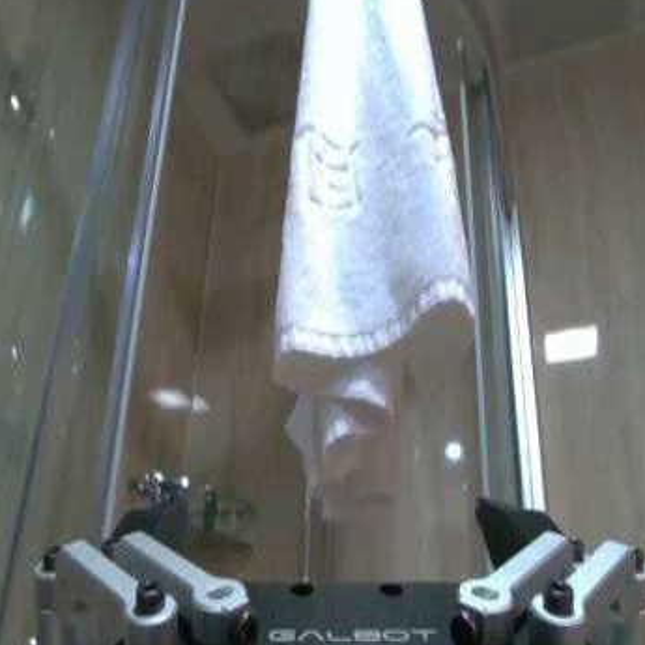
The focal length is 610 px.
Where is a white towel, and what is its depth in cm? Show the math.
Position in the image: (376, 305)
Endpoints: (290, 181), (457, 191)
Size in pixels = sqrt((457 - 290)**2 + (191 - 181)**2) = 167 px
Real size ~ 17.6 cm
Distance from the camera = focal length * real size / size in pixels = 610 * 17.6 / 167 = 64.3 cm
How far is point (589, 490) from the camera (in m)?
1.190
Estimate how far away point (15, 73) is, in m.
1.081
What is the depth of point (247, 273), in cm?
172.2
